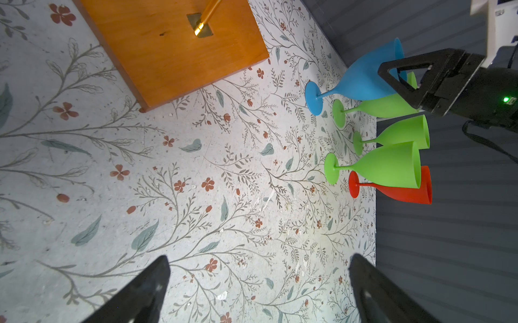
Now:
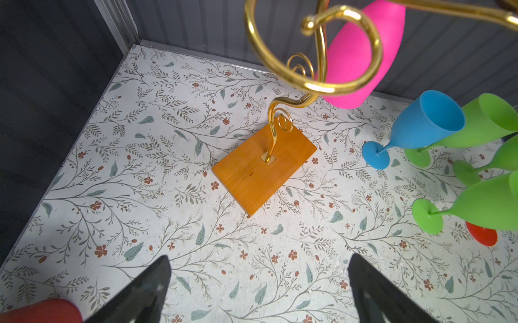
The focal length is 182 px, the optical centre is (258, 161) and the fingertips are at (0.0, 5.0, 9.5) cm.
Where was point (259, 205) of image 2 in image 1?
[167, 97]
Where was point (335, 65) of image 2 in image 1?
out of view
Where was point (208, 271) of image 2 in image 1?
[12, 192]
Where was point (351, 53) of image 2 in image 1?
out of view
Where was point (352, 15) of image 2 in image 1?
out of view
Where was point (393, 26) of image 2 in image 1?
out of view
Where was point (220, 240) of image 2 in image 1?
[62, 135]
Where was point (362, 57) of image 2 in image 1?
out of view
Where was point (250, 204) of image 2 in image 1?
[150, 86]
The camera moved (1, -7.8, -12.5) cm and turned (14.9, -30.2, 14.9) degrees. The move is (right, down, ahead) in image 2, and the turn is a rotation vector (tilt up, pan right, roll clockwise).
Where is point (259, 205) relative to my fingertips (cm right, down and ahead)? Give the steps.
In image 1: (167, 97)
Lens distortion: small, but non-square pixels can throw off triangulation
Estimated depth ~ 35.0 cm
Right of the camera ~ 0.0 cm
Down from the camera ~ 8.0 cm
Offset = (right, down, depth) - fingertips = (0.0, 8.0, 35.0) - (0.0, 5.0, 9.5) = (0.0, 3.0, 25.5) cm
Is that point where the fingertips would close? no
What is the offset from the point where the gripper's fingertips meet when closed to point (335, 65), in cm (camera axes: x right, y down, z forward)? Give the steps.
In image 1: out of view, so can't triangulate
Estimated depth ~ 22.9 cm
Right of the camera ~ 9.6 cm
Down from the camera ~ -11.3 cm
Offset = (right, down, depth) - fingertips = (9.6, -11.3, 22.9) - (0.0, 5.0, 9.5) = (9.6, -16.3, 13.4) cm
Is that point where the fingertips would close? no
